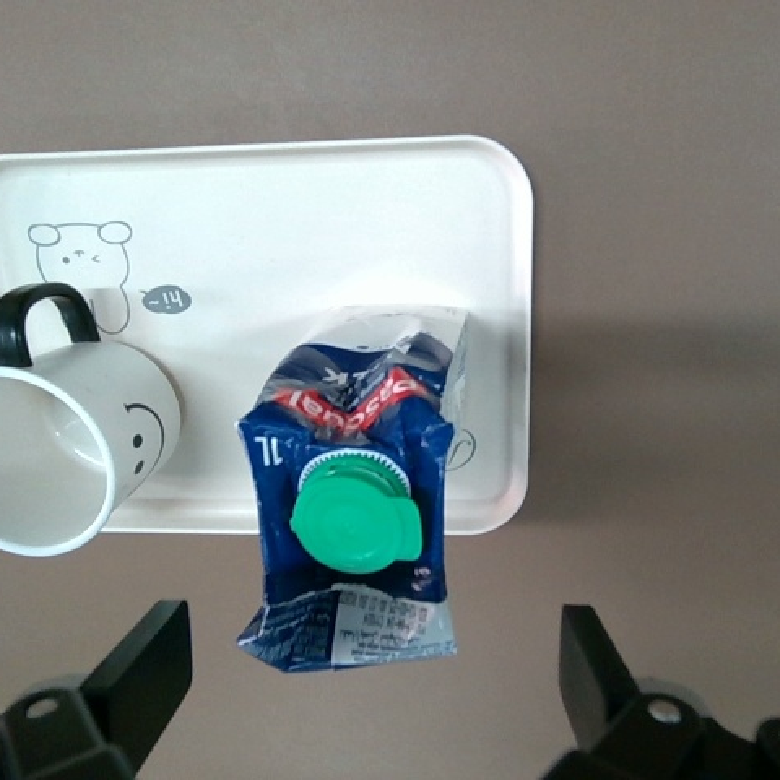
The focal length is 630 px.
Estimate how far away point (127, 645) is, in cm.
12.7
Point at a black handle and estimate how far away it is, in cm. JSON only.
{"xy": [8, 312], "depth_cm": 28.4}
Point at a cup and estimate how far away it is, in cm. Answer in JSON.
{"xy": [34, 446], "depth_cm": 34.5}
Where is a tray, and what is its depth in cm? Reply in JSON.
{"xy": [218, 247], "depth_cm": 34.1}
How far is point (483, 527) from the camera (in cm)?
36.8
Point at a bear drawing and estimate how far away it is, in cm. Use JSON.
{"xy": [82, 255], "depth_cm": 34.7}
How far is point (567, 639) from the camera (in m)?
0.14
